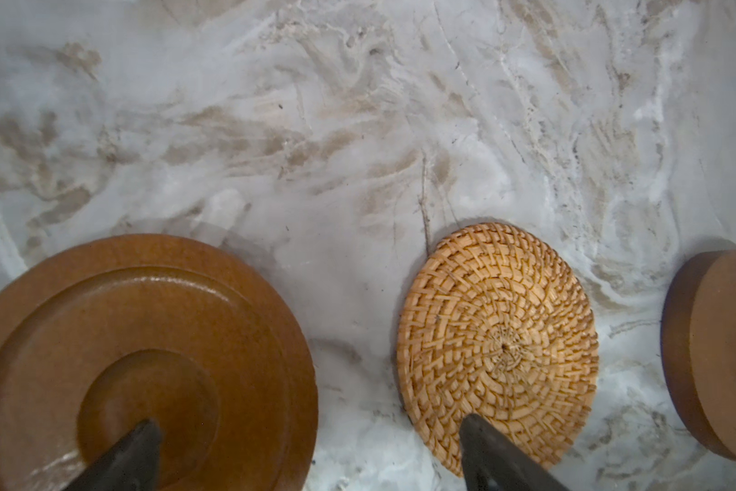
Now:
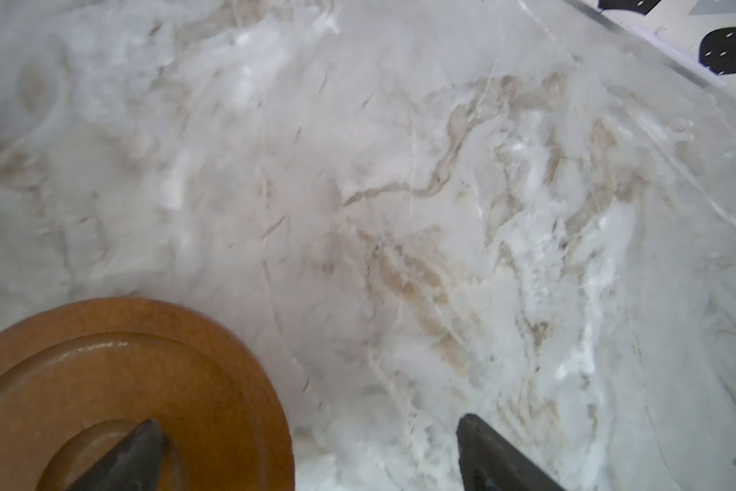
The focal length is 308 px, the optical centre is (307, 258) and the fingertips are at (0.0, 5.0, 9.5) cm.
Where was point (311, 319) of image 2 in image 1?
[460, 20]
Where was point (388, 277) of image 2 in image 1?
[515, 5]
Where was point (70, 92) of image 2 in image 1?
out of view
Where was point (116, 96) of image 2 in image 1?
out of view
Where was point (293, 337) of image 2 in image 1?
[448, 29]
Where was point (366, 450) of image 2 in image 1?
[498, 123]
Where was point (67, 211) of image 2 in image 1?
out of view
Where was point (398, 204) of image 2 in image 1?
out of view
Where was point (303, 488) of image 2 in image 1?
[456, 134]
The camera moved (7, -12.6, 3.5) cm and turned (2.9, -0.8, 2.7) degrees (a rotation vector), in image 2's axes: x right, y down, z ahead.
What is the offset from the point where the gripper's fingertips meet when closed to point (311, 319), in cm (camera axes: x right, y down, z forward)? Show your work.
Match in image 1: (460, 20)
Lens distortion: small
With the camera's turn undone = (460, 20) rotated by (-2.9, 0.8, -2.7) degrees = (449, 36)
Shift in y = 36 - 319 = -283 px
Pixels from centre = 36 - 258 = -222 px
Depth = (focal length * move down - pixels from centre * move ahead) / shift = (308 * (-12.6) - (-222) * 3.5) / (-283) = (-3880.8 - (-777)) / (-283) = -3103.8 / (-283) = 11.0 cm
Right of the camera ~ 0.1 cm
Down from the camera ~ 2.0 cm
Offset = (right, down, depth) - fingertips = (0.1, 2.0, 11.0) - (0.0, 5.0, 9.5) = (0.1, -3.0, 1.5) cm
Would closing now pinch that exact spot? no
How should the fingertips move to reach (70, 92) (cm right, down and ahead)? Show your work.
Match in image 1: out of view, so can't triangulate
Depth ~ 11.1 cm
Right of the camera ~ -8.6 cm
Down from the camera ~ -5.6 cm
Offset = (right, down, depth) - fingertips = (-8.6, -5.6, 11.1) - (0.0, 5.0, 9.5) = (-8.6, -10.6, 1.6) cm
Would closing now pinch that exact spot? no
